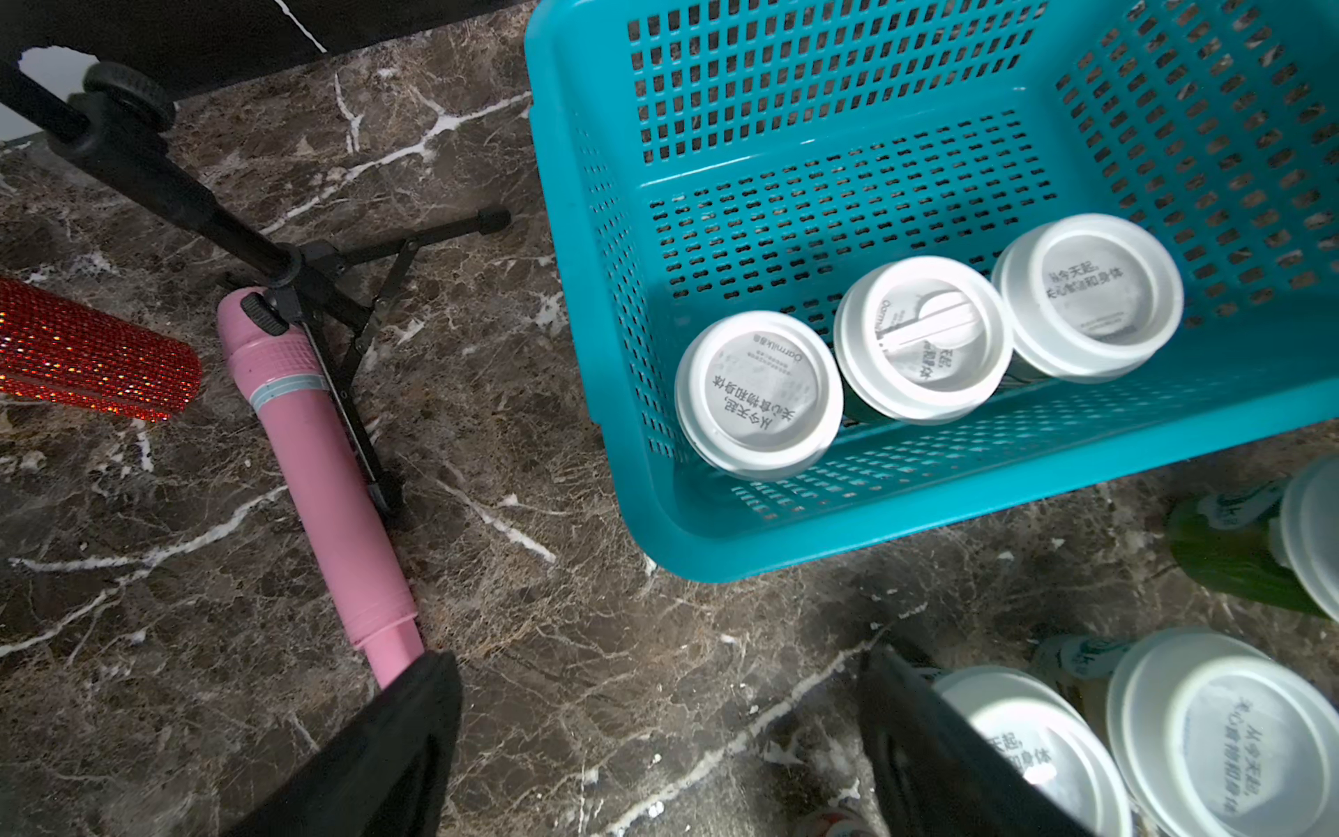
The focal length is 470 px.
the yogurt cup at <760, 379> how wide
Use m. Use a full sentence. The width of the yogurt cup at <760, 379> is 0.069 m.
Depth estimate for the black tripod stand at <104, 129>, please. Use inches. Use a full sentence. The black tripod stand at <104, 129> is at a depth of 5.9 in.
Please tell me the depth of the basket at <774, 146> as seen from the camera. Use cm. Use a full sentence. Relative to the camera, the basket at <774, 146> sits at a depth of 31.3 cm.
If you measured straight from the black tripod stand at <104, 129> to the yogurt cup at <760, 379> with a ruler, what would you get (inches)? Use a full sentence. The Euclidean distance from the black tripod stand at <104, 129> to the yogurt cup at <760, 379> measures 9.5 in.
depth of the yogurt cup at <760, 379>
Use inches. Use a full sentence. In camera coordinates, the yogurt cup at <760, 379> has a depth of 8.2 in.
